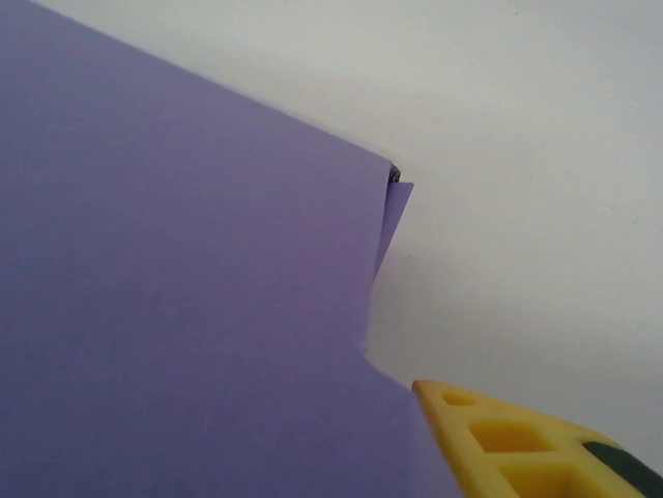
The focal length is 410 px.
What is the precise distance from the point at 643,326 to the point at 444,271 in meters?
0.089

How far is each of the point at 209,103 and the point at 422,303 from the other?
0.389 feet

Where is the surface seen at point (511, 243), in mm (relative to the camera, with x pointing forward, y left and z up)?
(173, -76, 2)

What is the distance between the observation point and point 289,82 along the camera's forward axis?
7.27 inches

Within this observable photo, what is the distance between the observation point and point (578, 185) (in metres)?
0.191

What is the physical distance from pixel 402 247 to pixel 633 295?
0.105m

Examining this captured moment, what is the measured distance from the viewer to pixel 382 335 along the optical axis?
0.485 feet

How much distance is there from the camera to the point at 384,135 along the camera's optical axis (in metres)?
0.183

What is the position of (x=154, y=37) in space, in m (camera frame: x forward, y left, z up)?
(0.181, 0.081, 0.095)

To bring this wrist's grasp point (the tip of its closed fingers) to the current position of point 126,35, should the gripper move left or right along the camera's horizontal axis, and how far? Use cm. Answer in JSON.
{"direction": "left", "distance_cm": 9.3}

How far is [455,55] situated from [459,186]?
0.080m

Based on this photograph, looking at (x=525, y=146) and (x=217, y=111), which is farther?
(x=525, y=146)

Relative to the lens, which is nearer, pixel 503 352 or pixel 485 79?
pixel 503 352

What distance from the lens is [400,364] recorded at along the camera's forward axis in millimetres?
145

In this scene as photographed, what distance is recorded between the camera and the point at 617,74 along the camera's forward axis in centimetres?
22.8

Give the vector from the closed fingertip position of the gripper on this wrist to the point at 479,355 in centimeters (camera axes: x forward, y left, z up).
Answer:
(5.8, -5.3, -0.4)

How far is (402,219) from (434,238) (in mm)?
15

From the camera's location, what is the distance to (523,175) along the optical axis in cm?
18.8

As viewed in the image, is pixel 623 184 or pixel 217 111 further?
pixel 623 184

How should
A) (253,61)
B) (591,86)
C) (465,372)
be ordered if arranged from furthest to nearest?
(591,86) → (253,61) → (465,372)

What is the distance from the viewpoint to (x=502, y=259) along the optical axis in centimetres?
16.9

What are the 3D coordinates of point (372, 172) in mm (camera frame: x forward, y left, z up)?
(171, -16, 32)

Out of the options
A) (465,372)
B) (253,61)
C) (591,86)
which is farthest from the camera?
(591,86)

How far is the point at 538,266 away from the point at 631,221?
60 mm

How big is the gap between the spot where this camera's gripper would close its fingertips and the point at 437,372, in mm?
65

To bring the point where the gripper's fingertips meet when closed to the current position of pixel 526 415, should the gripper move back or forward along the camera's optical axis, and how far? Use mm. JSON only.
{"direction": "back", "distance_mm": 21}

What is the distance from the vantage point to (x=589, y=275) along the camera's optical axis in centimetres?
17.3
